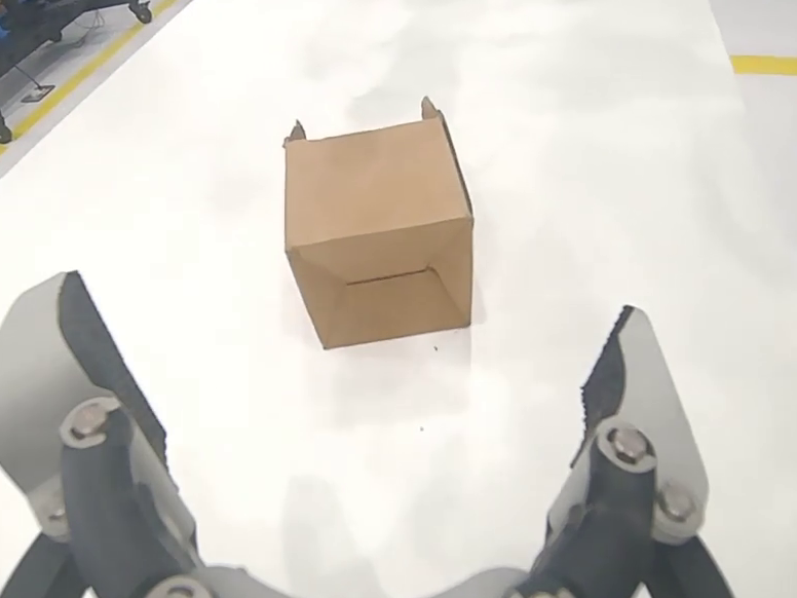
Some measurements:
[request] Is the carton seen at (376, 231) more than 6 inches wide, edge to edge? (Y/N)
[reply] N
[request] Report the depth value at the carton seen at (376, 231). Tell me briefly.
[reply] Somewhere near 8.0 inches.
